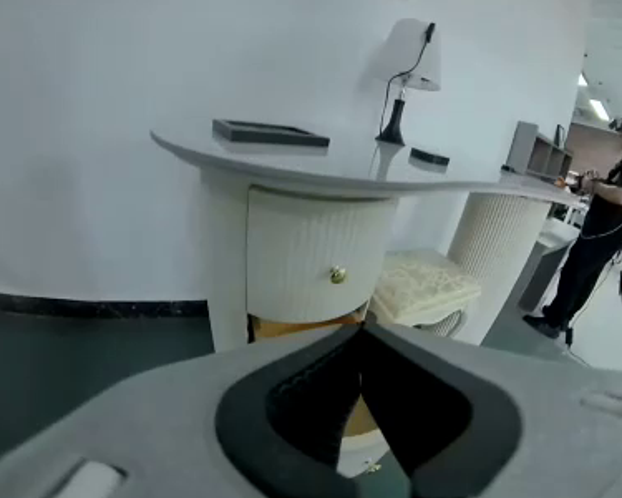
What's the camera depth reading for the surface at (x=549, y=279) (meters)? Round it.
1.40 meters
Find the curved white table and give the pixel.
(x=350, y=171)
Where in the image can you see the cushioned stool?
(x=420, y=283)
